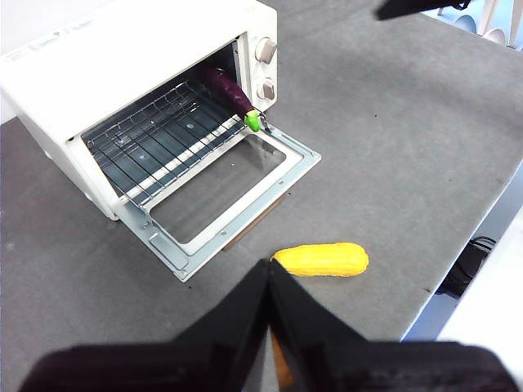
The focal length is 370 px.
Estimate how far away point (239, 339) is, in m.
0.08
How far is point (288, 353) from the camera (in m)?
0.09
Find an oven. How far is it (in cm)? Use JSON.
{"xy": [123, 57], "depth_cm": 49.0}
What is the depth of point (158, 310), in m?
0.51
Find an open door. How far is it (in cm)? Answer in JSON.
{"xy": [221, 197], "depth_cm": 60.9}
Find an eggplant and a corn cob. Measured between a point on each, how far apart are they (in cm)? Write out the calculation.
Eggplant: pixel (230, 95), depth ~ 58.1 cm
Corn cob: pixel (320, 260), depth ~ 49.6 cm
Offset in the image plane ~ 27.5 cm
Depth offset = 58.1 - 49.6 = 8.5 cm
Distance = sqrt(offset in the image plane**2 + depth offset**2) = sqrt(27.5**2 + 8.5**2) = 28.8 cm
